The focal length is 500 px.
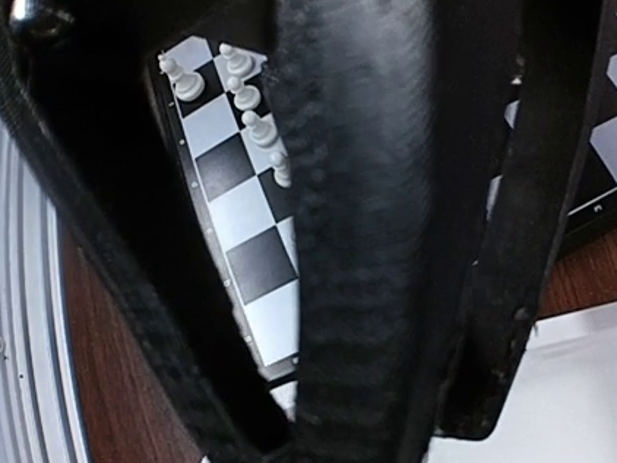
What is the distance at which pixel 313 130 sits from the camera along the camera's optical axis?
2.8 cm

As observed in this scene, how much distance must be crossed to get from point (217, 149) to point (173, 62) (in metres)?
0.084

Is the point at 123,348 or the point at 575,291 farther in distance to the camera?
the point at 123,348

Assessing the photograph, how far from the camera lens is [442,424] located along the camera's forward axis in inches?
2.95

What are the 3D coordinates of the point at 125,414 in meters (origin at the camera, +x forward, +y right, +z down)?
(0.274, -0.113, 0.108)

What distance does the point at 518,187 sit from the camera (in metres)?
0.067

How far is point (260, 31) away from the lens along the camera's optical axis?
8.8 centimetres

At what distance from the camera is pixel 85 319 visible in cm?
30.2

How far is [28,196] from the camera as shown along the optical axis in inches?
13.90

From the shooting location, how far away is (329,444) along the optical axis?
37 mm

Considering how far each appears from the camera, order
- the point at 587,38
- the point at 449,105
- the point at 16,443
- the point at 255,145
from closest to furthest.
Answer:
the point at 449,105, the point at 587,38, the point at 255,145, the point at 16,443

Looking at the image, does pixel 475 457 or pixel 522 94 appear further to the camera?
pixel 475 457

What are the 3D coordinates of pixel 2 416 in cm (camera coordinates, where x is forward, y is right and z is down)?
(30.7, -23.3, 13.3)

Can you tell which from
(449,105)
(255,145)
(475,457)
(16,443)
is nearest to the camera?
(449,105)

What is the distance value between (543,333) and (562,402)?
8.5 centimetres

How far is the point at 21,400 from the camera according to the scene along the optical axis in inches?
11.97

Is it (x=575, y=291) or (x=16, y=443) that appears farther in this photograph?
(x=16, y=443)

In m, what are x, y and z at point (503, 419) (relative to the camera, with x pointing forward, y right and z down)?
(0.204, 0.088, 0.086)

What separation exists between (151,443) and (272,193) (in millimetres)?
160

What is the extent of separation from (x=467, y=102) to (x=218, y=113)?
0.904 feet

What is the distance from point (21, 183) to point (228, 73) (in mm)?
206

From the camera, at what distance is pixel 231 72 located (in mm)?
289
